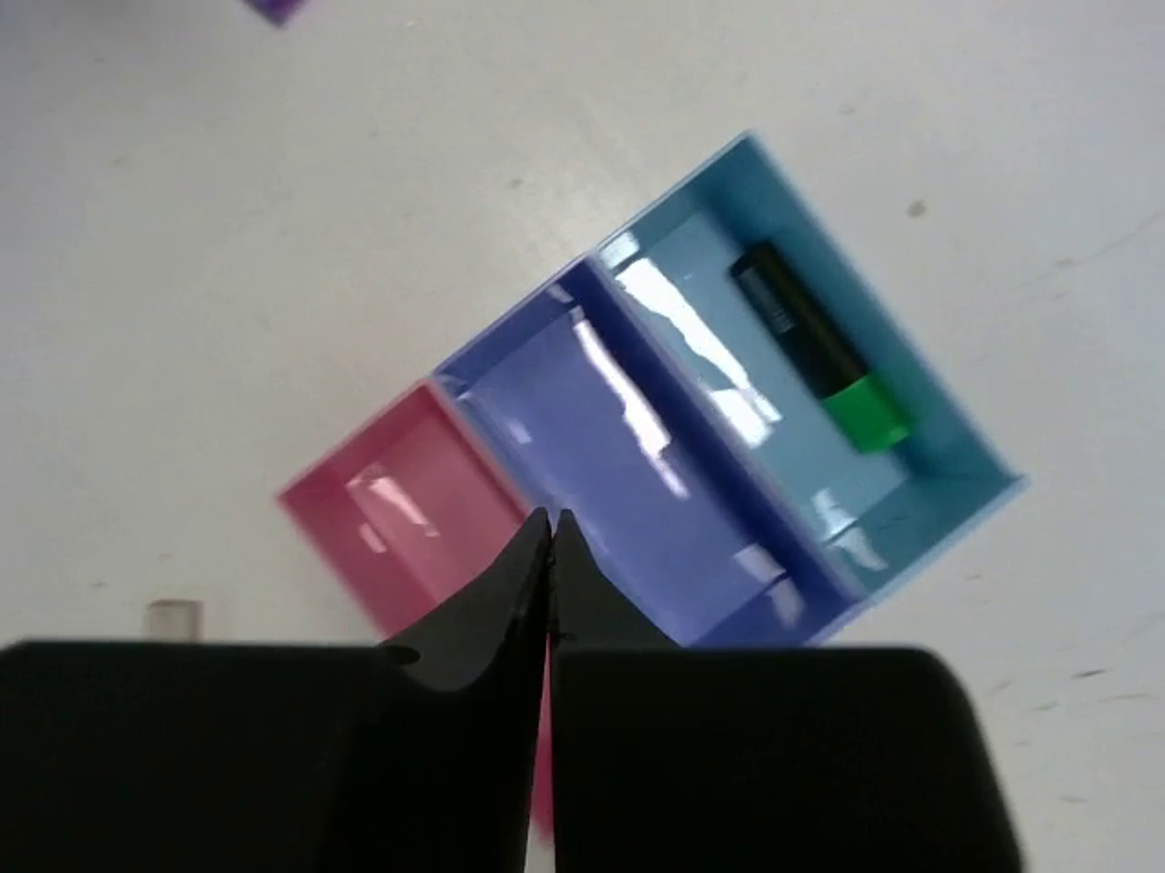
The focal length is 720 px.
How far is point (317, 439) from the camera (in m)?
0.334
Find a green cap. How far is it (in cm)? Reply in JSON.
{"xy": [863, 408], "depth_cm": 31.0}
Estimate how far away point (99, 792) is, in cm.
3.0
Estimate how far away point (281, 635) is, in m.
0.336
